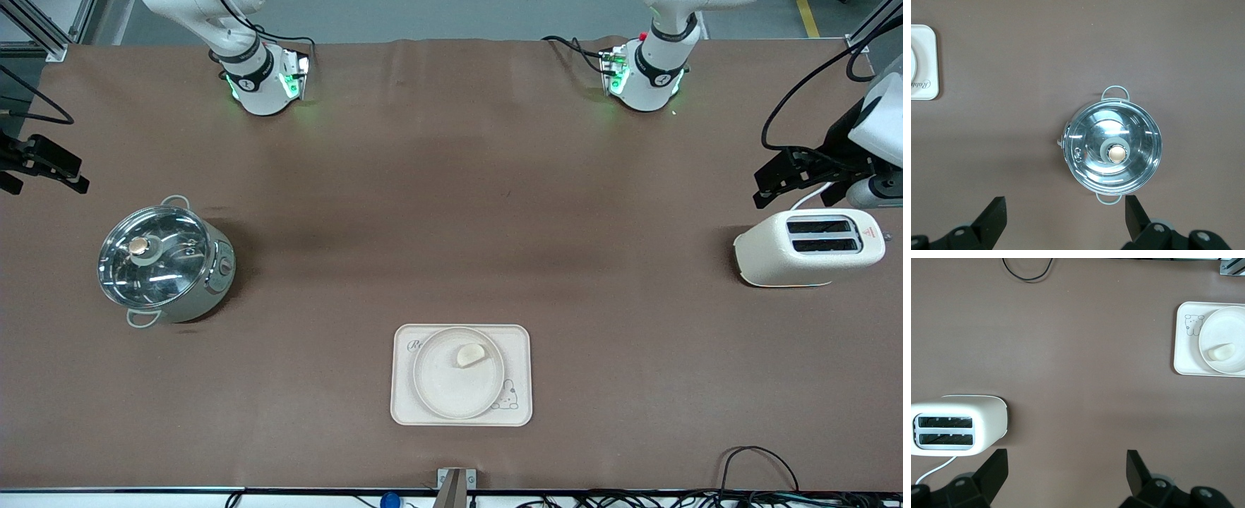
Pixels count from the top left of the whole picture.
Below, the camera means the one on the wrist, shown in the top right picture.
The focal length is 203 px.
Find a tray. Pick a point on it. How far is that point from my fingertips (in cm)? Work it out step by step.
Where the fingertips would meet: pixel (1065, 199), depth ≈ 16.4 cm
Tray: pixel (924, 62), depth ≈ 59.3 cm
Forward = object depth - fingertip depth = 59.3 - 16.4 = 42.9 cm
Right of the fingertips ≈ -44.8 cm
Down from the fingertips ≈ -24.7 cm
Total distance = √(forward² + right² + down²) = √(42.9² + (-44.8)² + (-24.7)²) = 66.8 cm
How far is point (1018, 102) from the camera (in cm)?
61.2
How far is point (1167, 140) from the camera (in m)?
0.622
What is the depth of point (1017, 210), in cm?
64.2
